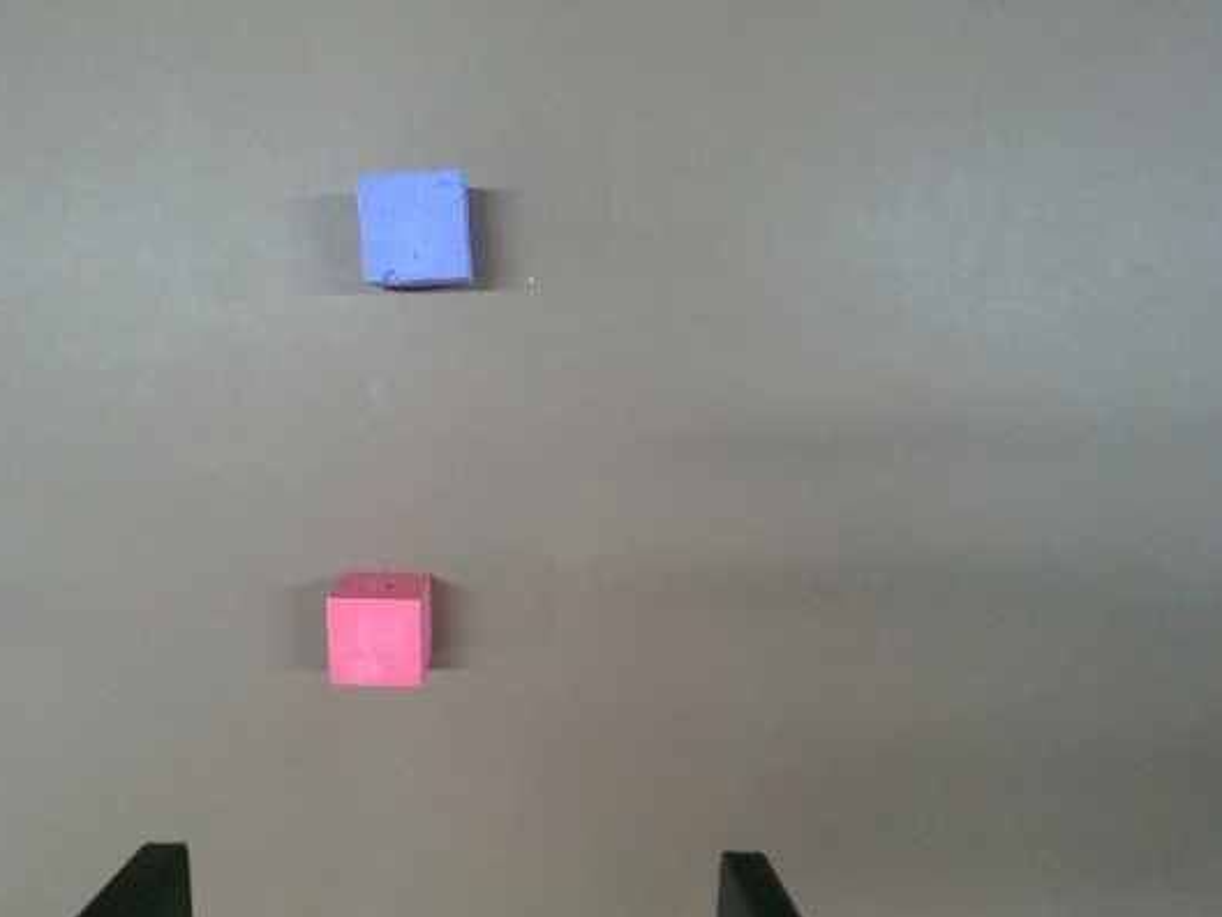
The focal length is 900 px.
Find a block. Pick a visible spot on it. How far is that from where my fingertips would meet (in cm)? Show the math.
Where the fingertips would meet: at (457, 902), depth ≈ 16.4 cm
Block: at (410, 213), depth ≈ 50.8 cm
Forward = object depth - fingertip depth = 50.8 - 16.4 = 34.4 cm
Right of the fingertips ≈ -4.8 cm
Down from the fingertips ≈ -26.2 cm
Distance = √(forward² + right² + down²) = √(34.4² + (-4.8)² + (-26.2)²) = 43.5 cm
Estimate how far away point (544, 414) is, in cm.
59.2
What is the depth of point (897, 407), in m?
0.588
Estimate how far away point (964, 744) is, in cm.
64.8
